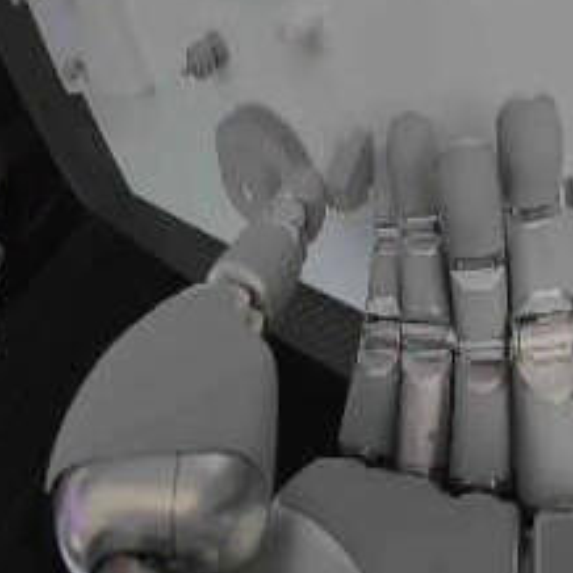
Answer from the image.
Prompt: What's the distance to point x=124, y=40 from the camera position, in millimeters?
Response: The camera is 176 millimeters from point x=124, y=40.

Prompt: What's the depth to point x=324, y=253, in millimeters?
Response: 200 millimeters from the camera.

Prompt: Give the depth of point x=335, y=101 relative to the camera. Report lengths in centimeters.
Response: It's roughly 13.0 centimeters from the lens.

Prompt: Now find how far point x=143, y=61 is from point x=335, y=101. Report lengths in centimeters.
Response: Roughly 13.0 centimeters.

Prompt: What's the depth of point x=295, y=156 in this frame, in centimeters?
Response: Close to 15.5 centimeters.

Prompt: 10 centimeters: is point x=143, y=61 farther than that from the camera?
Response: yep

